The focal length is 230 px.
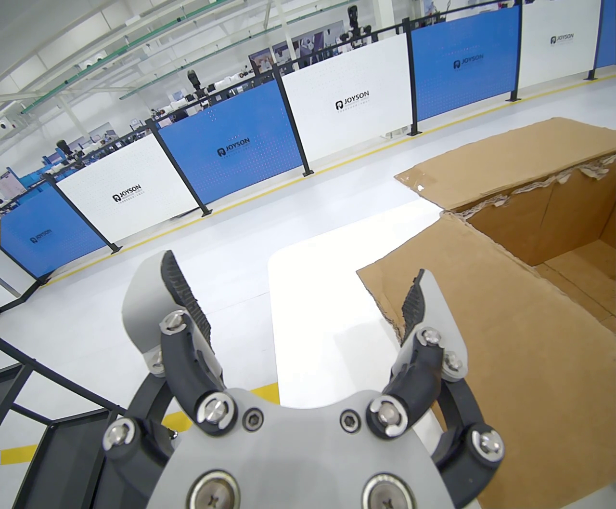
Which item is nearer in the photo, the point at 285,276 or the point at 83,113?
the point at 285,276

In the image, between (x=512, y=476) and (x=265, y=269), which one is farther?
(x=265, y=269)

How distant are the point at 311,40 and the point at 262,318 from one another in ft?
24.381

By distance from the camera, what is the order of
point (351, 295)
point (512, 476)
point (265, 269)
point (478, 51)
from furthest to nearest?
point (478, 51) > point (265, 269) > point (351, 295) > point (512, 476)

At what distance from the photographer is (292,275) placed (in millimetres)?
488

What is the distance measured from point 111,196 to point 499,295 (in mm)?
3400

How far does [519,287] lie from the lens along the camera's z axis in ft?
0.551

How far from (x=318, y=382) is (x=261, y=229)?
1.909m

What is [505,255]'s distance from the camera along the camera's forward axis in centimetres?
19.2

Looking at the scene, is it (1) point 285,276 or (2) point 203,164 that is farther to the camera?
(2) point 203,164

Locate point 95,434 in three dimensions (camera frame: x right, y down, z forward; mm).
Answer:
(-692, 595, 711)

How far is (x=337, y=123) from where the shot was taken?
100.41 inches

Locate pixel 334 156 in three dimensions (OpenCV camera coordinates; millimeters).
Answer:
(463, -1320, 2960)

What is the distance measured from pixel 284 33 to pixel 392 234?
7.773 meters

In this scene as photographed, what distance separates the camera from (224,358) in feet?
4.118

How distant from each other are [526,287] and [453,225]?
89mm

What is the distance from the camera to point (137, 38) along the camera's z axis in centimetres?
544.6

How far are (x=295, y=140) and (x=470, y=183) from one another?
265.1 centimetres

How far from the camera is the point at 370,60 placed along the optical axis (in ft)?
7.334

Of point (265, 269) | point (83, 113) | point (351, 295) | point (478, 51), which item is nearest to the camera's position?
point (351, 295)

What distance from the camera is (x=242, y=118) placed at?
2.390 metres

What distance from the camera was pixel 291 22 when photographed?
537.3 cm

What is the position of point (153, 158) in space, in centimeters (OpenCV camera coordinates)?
(-157.8, -109.2, 244.1)
